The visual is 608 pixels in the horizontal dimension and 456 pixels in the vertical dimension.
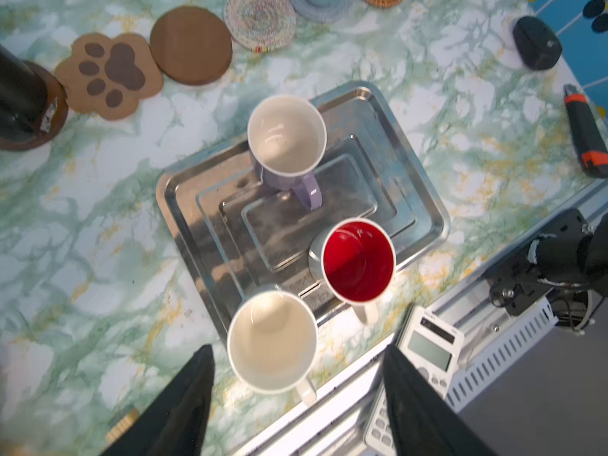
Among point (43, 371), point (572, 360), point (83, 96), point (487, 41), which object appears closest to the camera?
point (43, 371)

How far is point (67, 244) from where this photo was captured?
0.30 meters

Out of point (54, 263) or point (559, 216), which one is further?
point (559, 216)

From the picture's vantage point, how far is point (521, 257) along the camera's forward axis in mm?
399

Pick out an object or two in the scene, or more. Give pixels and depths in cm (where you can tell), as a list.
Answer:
- lavender mug [287,134]: 33.2 cm
- metal tray [425,205]: 38.8 cm
- red-lined mug [358,261]: 35.4 cm
- white mug [271,339]

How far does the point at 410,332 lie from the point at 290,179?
0.25 metres

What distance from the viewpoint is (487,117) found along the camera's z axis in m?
0.42

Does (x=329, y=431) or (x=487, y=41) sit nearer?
(x=329, y=431)

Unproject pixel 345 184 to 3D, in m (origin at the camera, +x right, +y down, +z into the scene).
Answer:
(0.061, -0.061, 0.371)

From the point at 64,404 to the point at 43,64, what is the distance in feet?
1.30

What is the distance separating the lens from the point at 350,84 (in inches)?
14.82

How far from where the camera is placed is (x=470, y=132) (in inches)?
16.40

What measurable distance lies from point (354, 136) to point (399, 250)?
0.555ft

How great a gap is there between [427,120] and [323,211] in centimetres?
22.0

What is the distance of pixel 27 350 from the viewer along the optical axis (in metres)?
0.29

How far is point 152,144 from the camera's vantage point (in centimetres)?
32.7

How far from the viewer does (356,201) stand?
0.37 metres

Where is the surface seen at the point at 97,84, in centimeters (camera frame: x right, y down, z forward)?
(-27.4, -17.7, 31.6)
